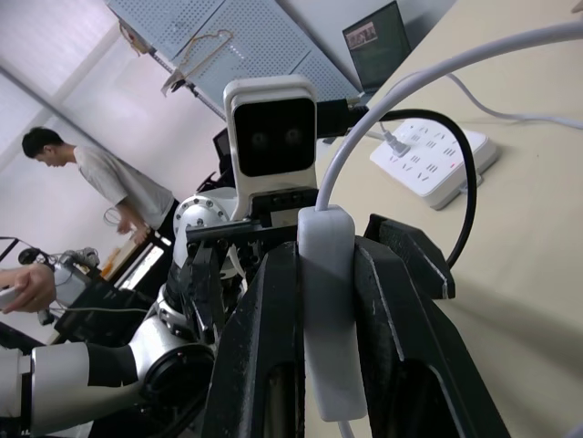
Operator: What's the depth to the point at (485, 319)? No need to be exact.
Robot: About 25 centimeters
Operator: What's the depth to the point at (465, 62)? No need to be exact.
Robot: About 8 centimeters
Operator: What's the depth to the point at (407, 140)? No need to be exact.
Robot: About 46 centimeters
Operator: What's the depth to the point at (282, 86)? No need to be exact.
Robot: About 17 centimeters
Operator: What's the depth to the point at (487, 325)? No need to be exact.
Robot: About 25 centimeters
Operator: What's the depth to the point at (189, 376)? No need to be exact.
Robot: About 30 centimeters
